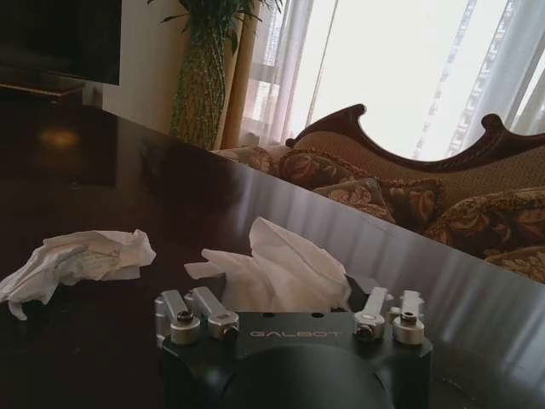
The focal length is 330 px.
What's the depth to the surface at [262, 130] (m)? Just the number. 2.70
Does the surface at [171, 152] lie farther from the camera than the surface at [261, 89]? nope
I'd like the distance from the camera to the surface at [233, 77]. Use m. Just the number. 2.57
distance from camera to the surface at [438, 225] (m)? Just the number. 1.24
